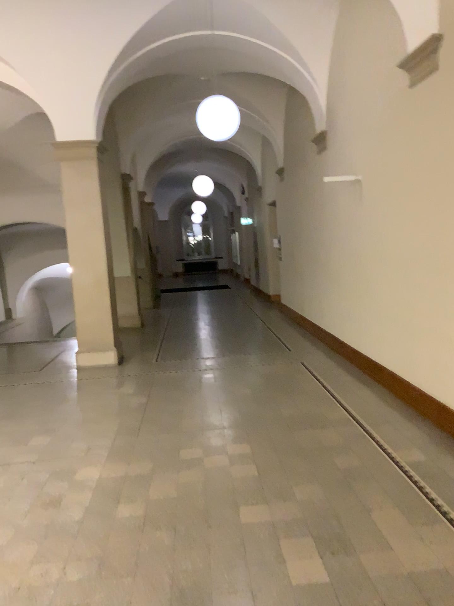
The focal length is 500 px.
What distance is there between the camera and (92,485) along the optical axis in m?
3.65

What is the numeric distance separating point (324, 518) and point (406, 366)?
2286 mm

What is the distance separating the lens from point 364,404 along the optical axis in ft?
16.1

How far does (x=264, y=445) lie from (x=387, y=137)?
3105mm

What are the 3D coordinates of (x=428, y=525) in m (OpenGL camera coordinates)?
(1.18, -1.34, -2.94)

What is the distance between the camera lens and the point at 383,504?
10.4ft

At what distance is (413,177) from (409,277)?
91 centimetres

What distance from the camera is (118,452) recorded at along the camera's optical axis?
4.20m

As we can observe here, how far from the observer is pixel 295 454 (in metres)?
3.96

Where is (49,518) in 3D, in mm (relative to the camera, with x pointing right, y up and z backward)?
(-1136, -1430, -3230)

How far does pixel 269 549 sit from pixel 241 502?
0.54 meters

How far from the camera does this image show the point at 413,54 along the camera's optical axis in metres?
4.11

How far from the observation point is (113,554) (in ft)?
9.29

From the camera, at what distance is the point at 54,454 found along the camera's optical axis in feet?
13.8

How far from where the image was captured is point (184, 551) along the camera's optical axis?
2816 mm

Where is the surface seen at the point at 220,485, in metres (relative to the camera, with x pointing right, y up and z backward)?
(-0.04, -1.34, -3.55)
